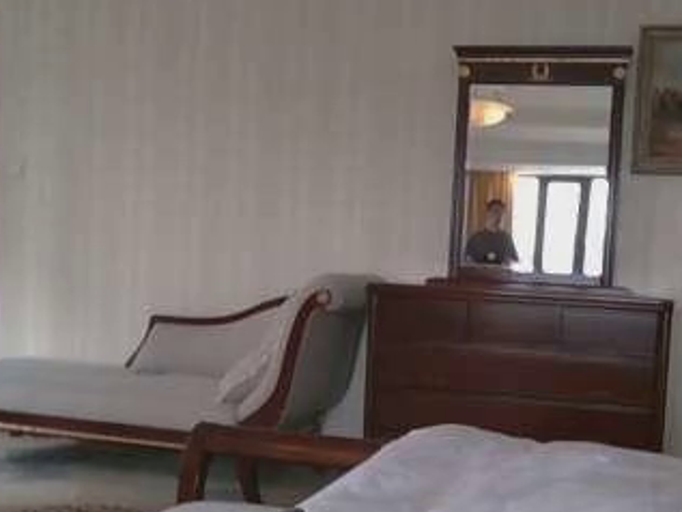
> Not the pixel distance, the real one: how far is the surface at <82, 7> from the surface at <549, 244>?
I'd say 244.6 cm.
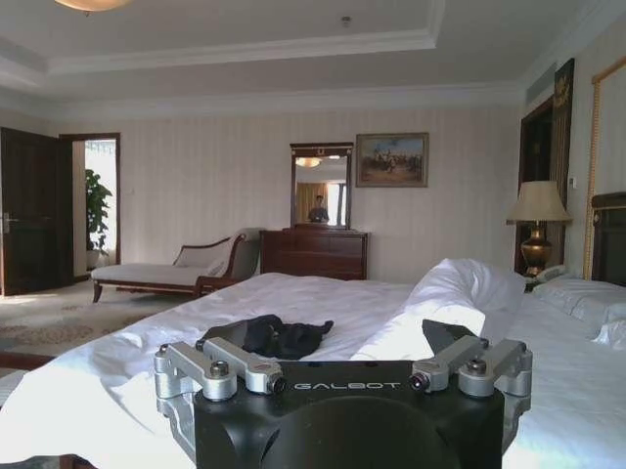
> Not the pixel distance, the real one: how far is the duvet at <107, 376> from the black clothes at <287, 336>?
I'd say 48.0 cm.
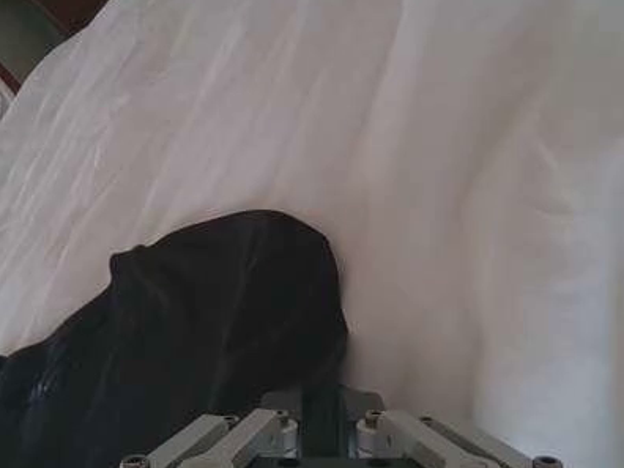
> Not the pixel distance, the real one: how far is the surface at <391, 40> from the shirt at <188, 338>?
I'd say 23.1 cm.
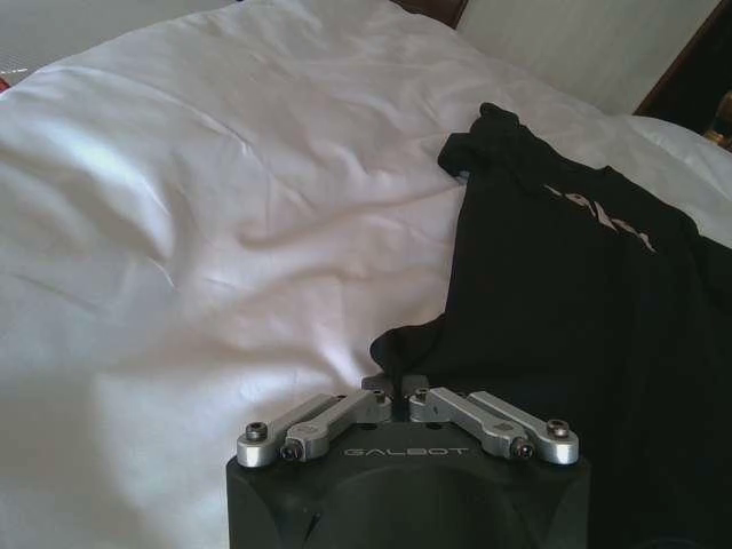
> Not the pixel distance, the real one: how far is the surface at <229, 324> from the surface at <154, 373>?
I'd say 4.7 cm.
